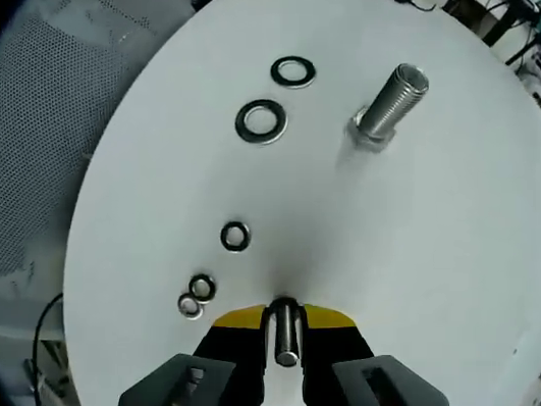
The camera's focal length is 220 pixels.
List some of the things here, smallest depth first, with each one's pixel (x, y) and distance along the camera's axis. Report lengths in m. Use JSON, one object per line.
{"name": "large silver bolt", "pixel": [372, 129], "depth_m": 0.119}
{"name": "black metal washer", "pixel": [184, 300], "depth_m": 0.131}
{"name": "black metal washer", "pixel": [240, 128], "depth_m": 0.139}
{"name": "black metal washer", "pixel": [275, 74], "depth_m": 0.142}

